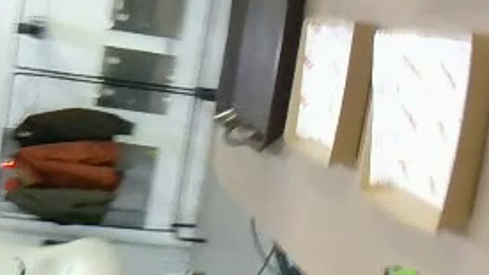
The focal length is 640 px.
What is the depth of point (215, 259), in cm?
389.4
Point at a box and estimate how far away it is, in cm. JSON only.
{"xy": [333, 64], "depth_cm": 65.3}
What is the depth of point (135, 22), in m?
4.376
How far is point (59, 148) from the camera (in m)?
3.938
